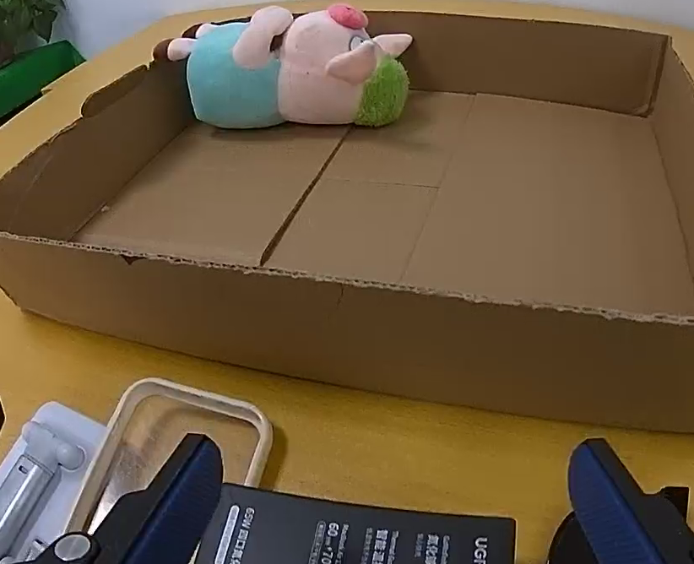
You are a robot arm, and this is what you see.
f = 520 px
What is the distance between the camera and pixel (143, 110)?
Approx. 0.413 m.
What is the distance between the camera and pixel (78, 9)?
Approx. 1.062 m.
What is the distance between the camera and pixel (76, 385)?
Approx. 0.264 m.
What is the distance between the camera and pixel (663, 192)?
Approx. 0.324 m.
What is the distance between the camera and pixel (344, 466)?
Approx. 0.213 m.
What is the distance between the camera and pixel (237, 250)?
Approx. 0.320 m.
